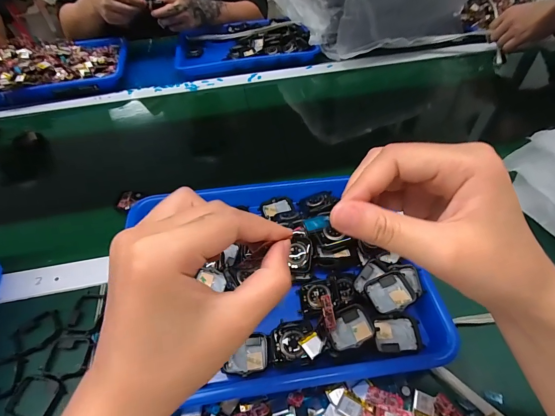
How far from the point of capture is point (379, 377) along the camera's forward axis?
298 millimetres

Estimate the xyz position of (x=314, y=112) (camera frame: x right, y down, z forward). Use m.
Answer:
(0.099, -0.257, 0.870)

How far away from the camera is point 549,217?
1.199 feet

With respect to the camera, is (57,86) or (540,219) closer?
(540,219)

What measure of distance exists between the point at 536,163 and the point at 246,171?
92.1 centimetres

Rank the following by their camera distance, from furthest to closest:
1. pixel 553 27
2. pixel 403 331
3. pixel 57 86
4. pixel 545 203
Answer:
pixel 57 86 → pixel 553 27 → pixel 545 203 → pixel 403 331

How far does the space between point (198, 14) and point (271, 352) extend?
0.791m

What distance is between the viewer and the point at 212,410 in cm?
27.7

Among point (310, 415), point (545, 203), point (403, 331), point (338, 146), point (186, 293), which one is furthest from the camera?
point (338, 146)

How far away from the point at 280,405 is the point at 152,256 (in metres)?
0.237

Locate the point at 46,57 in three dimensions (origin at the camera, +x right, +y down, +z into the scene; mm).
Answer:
(-493, -321, 687)

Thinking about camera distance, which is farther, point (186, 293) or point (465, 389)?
point (465, 389)

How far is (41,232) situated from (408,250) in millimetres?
1529

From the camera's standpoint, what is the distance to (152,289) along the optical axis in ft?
0.418

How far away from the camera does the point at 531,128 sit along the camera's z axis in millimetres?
738

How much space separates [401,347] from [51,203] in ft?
4.762

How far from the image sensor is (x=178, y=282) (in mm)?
131

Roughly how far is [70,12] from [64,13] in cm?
2.9

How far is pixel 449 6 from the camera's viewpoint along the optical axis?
709mm

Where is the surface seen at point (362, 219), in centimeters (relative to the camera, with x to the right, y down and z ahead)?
(4.2, 0.6, 16.0)

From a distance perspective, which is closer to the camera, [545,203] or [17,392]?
[17,392]

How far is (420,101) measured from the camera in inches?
32.68

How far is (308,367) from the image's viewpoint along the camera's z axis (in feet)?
0.944
